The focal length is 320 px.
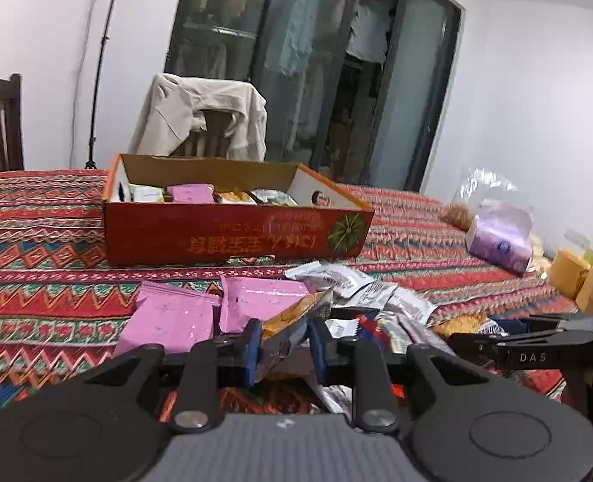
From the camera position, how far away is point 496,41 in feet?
7.050

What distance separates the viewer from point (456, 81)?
2.381 meters

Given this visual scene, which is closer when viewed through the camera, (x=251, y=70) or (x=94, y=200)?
(x=94, y=200)

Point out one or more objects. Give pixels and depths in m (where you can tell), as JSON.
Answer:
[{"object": "yellow-and-silver snack packet", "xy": [293, 321]}, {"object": "red cardboard box", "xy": [228, 236], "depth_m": 0.330}, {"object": "beige jacket", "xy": [176, 109], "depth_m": 1.107}]

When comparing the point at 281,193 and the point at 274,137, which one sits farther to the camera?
the point at 274,137

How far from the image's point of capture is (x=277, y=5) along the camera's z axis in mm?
1733

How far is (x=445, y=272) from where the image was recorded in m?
0.453

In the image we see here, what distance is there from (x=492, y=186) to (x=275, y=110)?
1.993 m

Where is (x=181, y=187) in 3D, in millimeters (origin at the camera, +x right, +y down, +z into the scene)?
(-178, -83, 474)

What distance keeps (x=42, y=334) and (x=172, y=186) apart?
13.20 inches

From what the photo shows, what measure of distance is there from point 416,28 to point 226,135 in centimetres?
206.5

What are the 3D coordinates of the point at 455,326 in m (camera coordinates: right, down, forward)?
(0.148, 0.078, 0.264)

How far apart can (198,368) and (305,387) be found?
153 millimetres

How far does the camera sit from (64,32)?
922 mm

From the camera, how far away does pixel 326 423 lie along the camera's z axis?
0.058 m

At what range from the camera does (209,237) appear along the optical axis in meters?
0.321

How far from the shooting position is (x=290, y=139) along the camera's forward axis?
8.066ft

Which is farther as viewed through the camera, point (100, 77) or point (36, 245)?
point (100, 77)
